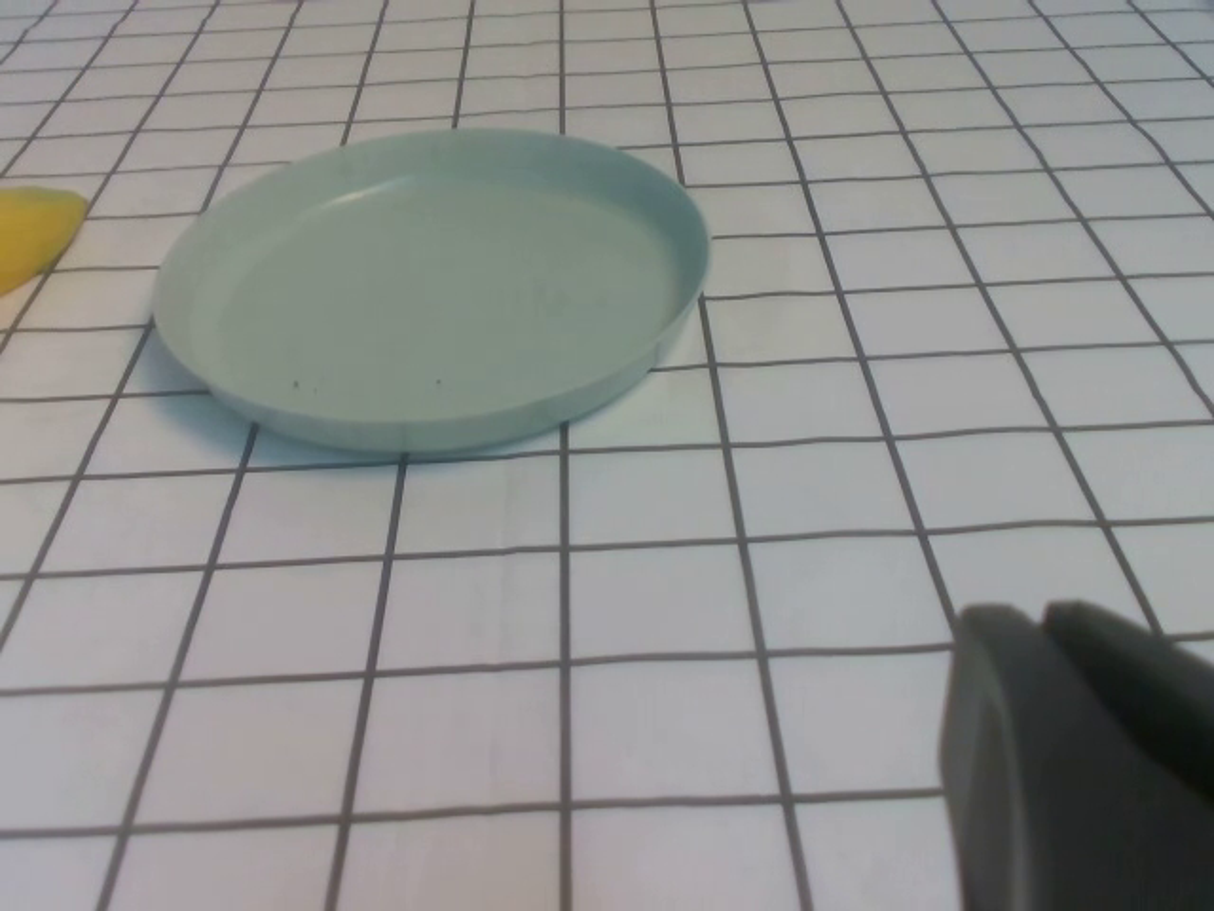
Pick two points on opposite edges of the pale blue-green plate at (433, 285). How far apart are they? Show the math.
Real size ≈ 19.2 cm
Opposite edges: (158, 333), (710, 252)
Apparent size = √((710 - 158)² + (333 - 252)²) = 558 px
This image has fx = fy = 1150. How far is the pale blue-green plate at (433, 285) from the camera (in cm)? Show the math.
Depth = focal length · real size / apparent size = 1150 · 19.2 / 558 = 39.6 cm
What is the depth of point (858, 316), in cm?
41.1
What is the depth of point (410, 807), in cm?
26.8
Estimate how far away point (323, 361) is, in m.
0.39
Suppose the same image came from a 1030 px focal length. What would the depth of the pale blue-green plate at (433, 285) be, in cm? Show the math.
Depth = focal length · real size / apparent size = 1030 · 19.2 / 558 = 35.4 cm
